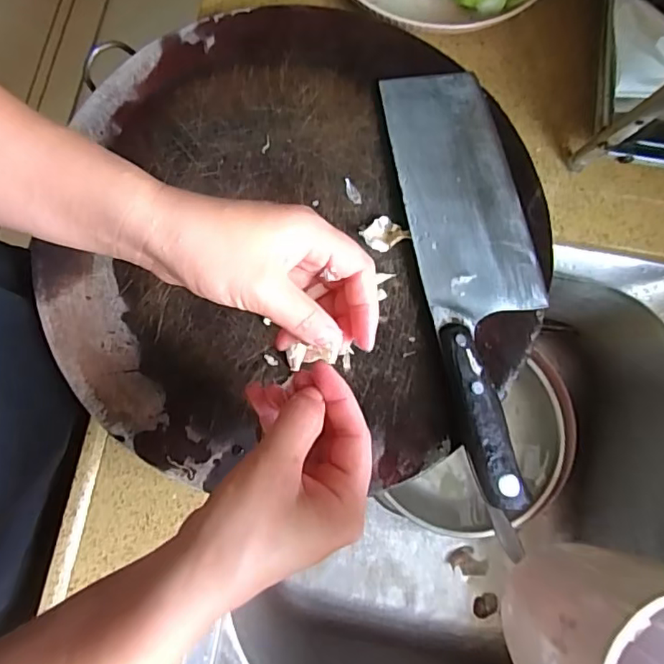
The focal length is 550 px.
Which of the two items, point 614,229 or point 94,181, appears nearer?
point 94,181

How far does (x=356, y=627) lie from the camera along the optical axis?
1.865ft

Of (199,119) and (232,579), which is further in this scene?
(199,119)

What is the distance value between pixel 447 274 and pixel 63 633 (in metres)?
0.292

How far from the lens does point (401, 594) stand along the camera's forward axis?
0.589 meters

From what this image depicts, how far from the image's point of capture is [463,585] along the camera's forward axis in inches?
23.87

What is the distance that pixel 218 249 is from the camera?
23.6 cm

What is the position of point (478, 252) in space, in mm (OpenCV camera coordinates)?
(98, -57, 381)

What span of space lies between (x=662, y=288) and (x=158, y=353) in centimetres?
39.8

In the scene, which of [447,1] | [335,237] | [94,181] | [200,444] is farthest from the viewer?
[447,1]

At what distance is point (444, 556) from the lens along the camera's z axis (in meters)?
0.608

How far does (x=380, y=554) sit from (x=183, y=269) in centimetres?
45.0

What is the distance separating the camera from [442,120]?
1.298ft

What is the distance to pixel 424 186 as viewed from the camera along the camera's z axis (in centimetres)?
38.3

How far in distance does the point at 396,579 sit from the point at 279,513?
39.6 cm

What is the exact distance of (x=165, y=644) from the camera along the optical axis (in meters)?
0.237

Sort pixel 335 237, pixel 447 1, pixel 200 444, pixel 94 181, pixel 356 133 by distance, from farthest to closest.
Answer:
pixel 447 1, pixel 356 133, pixel 200 444, pixel 335 237, pixel 94 181

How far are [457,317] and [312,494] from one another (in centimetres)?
16.8

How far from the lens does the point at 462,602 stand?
0.598m

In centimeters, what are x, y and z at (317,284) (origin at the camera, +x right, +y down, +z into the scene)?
(-0.9, -2.8, 29.5)

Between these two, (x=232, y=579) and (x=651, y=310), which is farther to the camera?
(x=651, y=310)

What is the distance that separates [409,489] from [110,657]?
39.6 centimetres

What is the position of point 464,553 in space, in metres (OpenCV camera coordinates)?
(0.130, 0.220, 0.609)
